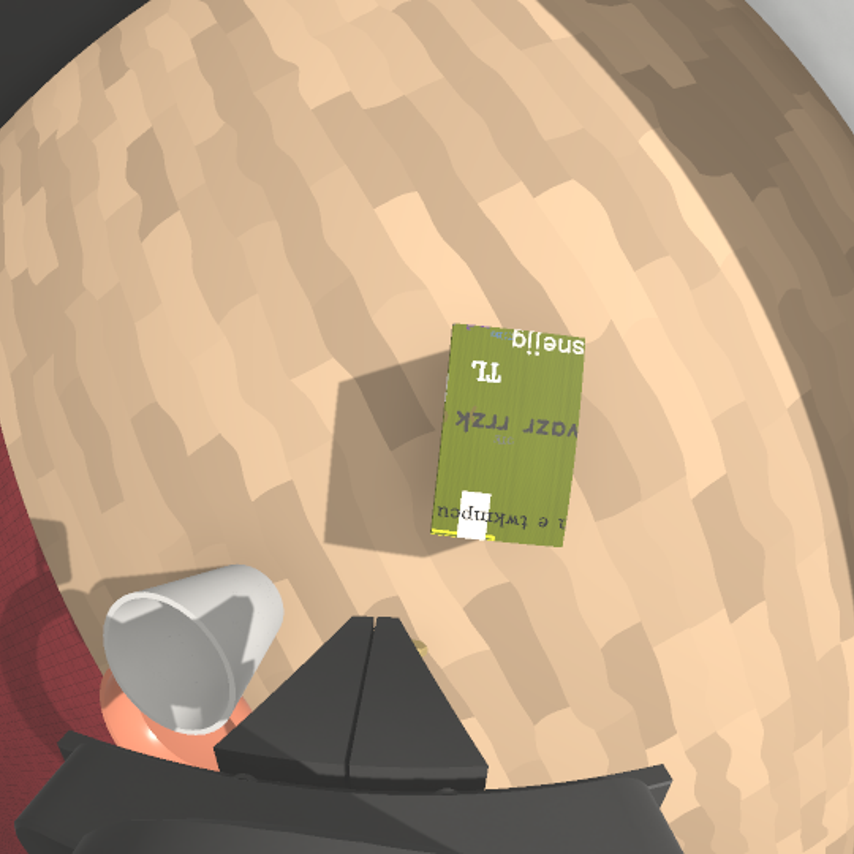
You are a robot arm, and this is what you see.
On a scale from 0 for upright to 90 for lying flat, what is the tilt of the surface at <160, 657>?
7°

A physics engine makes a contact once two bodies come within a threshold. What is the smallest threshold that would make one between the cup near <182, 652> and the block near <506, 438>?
10.5 cm

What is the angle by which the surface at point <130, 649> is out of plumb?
7°

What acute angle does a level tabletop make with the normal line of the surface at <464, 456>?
90°

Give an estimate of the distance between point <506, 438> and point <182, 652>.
22.2 cm

